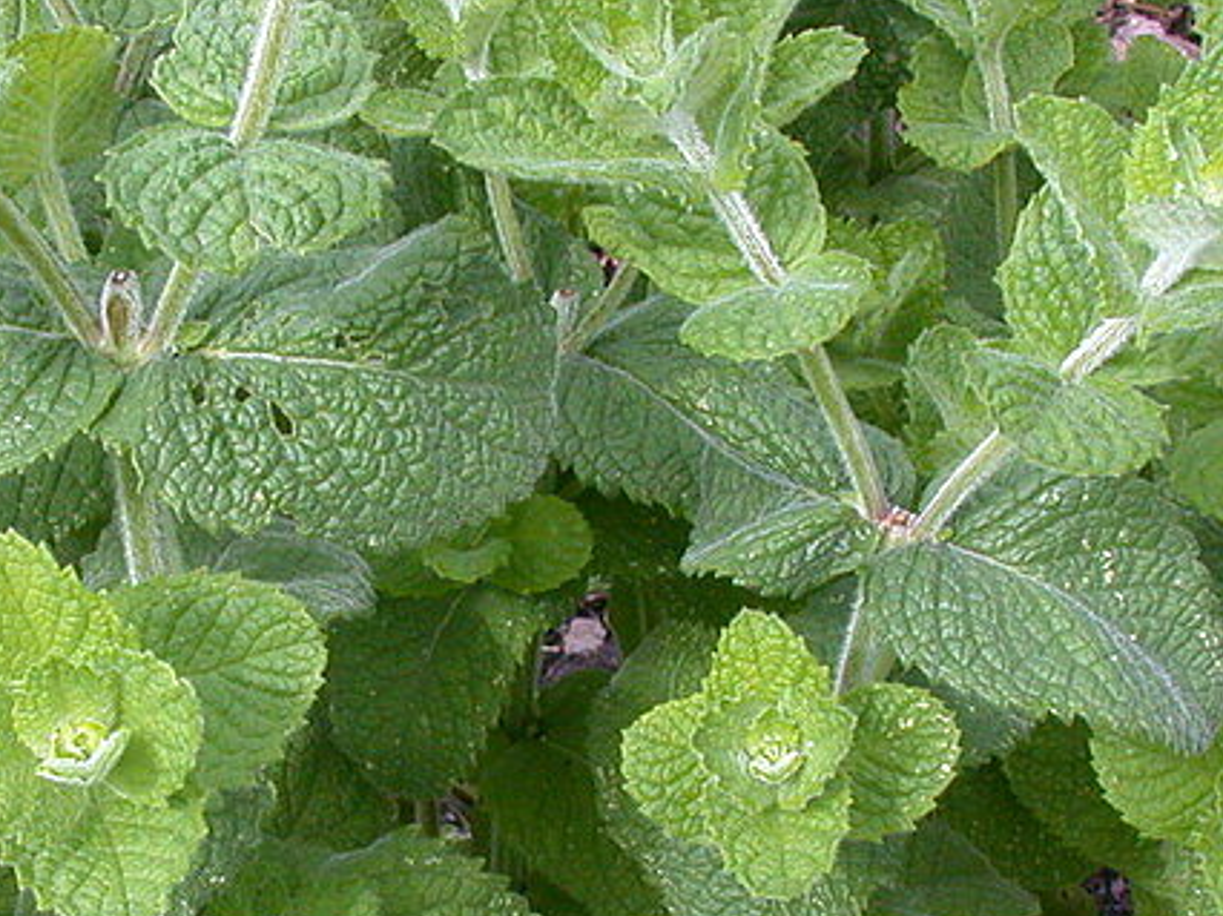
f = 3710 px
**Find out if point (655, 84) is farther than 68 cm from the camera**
No

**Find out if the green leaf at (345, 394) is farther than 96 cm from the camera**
No

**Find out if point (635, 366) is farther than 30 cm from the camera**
Yes

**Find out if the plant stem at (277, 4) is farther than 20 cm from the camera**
Yes

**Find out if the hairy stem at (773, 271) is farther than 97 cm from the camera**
No

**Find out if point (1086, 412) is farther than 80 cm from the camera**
No

